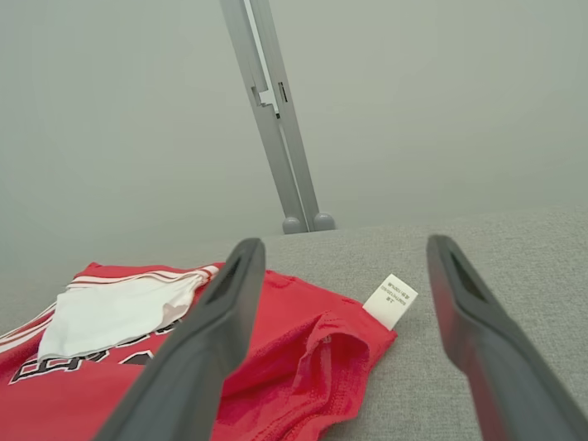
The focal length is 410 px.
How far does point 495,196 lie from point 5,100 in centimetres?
98.2

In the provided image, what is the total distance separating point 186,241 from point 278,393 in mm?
716

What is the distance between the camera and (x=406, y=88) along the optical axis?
0.68 meters

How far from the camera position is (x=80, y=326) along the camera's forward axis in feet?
1.23

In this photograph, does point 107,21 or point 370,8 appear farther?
point 107,21

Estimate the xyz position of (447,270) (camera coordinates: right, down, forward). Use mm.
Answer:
(36, 12, 93)

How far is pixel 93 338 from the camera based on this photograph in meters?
0.36

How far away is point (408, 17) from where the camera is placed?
0.63 m

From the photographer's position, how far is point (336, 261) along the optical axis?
40.5cm

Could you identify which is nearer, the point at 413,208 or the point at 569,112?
the point at 569,112

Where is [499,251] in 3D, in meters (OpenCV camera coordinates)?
(0.185, 0.028, 0.352)

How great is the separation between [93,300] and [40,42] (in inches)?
24.29

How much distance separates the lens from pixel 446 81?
0.66 m

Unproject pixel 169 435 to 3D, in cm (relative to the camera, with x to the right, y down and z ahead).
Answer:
(-1.9, 3.2, 6.3)

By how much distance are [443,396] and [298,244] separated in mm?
259

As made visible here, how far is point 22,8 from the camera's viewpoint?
760 millimetres

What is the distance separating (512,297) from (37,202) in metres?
0.99

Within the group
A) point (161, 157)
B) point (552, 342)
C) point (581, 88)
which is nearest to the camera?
point (552, 342)

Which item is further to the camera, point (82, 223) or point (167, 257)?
point (82, 223)

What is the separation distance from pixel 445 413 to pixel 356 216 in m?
0.60

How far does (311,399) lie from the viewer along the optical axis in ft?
0.75

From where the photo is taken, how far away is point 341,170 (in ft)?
2.56

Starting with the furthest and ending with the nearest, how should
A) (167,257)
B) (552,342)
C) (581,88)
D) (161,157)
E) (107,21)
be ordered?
(161,157)
(107,21)
(581,88)
(167,257)
(552,342)
